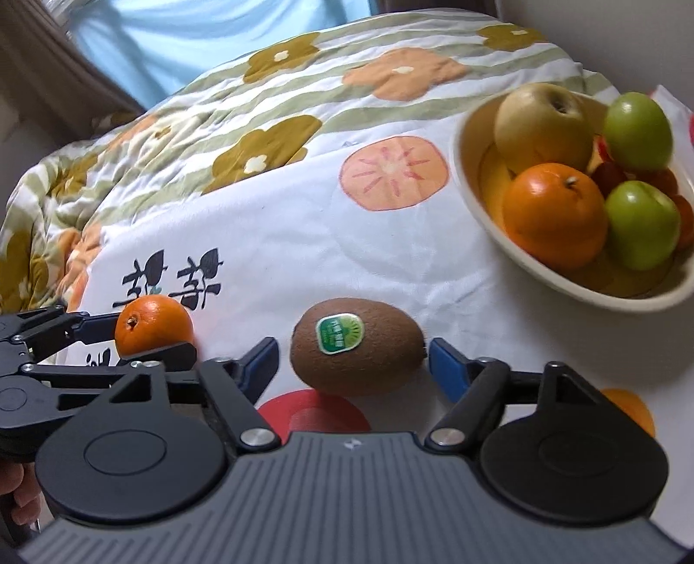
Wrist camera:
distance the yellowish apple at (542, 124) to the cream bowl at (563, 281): 9.3 cm
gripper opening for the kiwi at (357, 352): 5.5 cm
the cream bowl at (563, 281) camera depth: 12.7 cm
